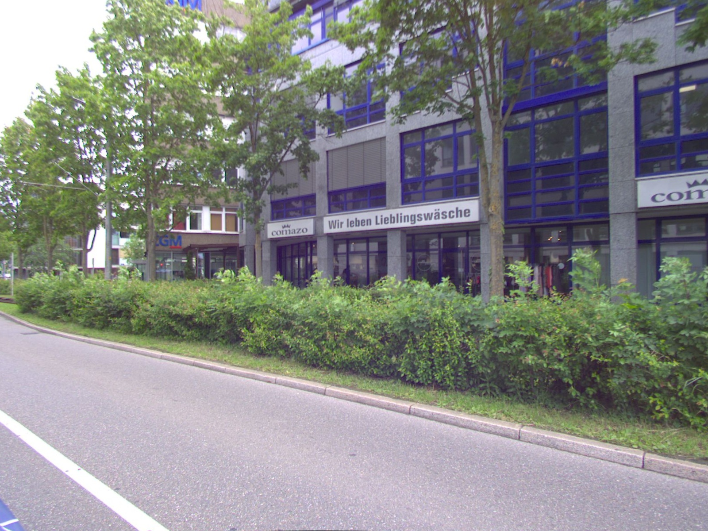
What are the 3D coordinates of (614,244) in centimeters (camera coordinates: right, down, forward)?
(734, -60, 1303)

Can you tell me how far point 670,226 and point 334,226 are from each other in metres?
11.7

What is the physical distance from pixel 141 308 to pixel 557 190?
1259 cm

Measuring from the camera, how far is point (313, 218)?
1979cm

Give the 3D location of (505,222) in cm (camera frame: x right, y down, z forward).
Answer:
(367, -101, 1105)

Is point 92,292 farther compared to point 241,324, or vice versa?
point 92,292

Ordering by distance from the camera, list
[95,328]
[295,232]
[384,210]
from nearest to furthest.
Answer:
[95,328] < [384,210] < [295,232]

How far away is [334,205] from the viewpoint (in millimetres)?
19422

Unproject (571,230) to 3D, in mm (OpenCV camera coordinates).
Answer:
(7597, -1194, 16087)

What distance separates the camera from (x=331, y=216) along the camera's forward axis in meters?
19.2

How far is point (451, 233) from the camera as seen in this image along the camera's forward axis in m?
19.1

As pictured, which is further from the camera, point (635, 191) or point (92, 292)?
point (635, 191)

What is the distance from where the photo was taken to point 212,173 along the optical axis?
59.2ft

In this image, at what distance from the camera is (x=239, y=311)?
7.70 metres

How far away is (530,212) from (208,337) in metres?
11.2

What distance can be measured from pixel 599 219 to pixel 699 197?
3.71 meters

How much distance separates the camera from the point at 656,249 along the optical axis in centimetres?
1487

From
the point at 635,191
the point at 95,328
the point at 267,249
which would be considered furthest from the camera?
the point at 267,249

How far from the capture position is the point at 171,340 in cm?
903

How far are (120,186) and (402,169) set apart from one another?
44.2ft

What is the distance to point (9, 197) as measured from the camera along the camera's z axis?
104ft

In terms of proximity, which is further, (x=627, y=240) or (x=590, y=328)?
(x=627, y=240)

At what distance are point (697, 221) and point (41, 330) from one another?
2000 centimetres
